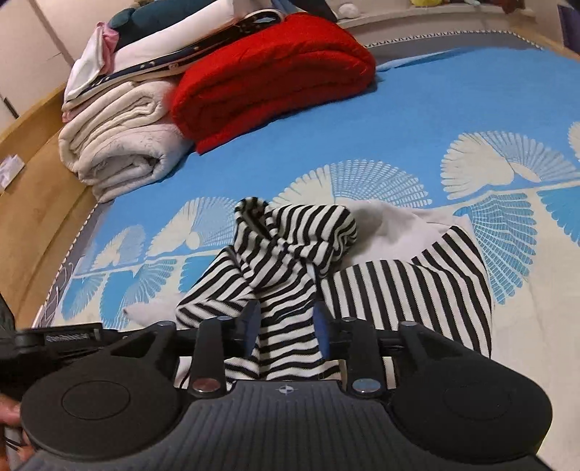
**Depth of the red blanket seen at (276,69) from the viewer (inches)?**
22.1 in.

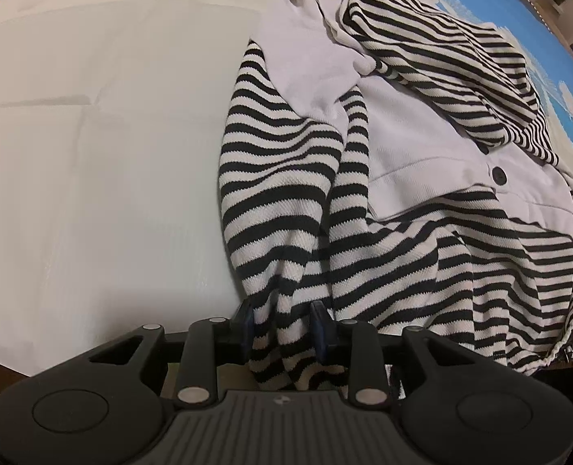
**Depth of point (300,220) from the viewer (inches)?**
6.5 in.

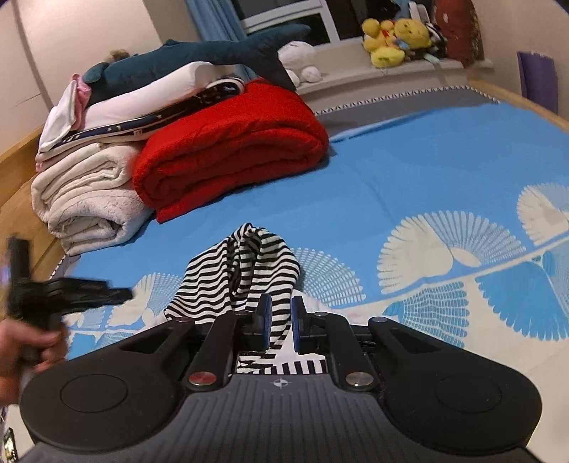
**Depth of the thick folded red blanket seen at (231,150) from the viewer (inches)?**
25.3 in.

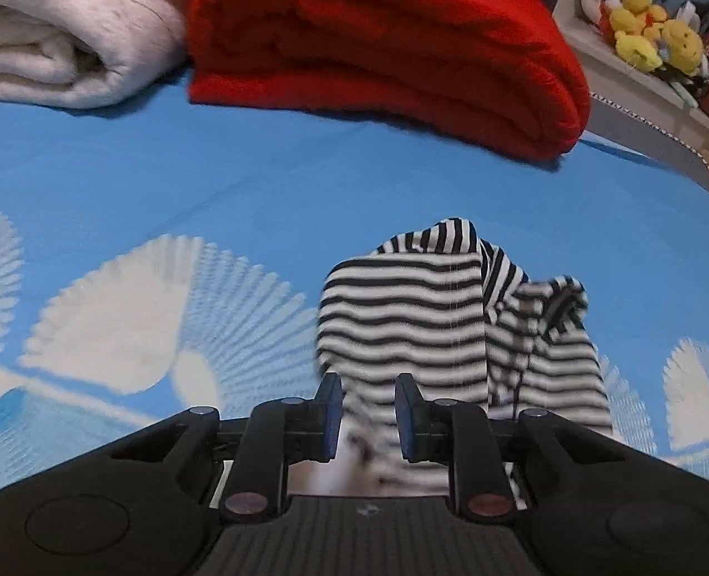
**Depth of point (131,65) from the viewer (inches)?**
15.4 in.

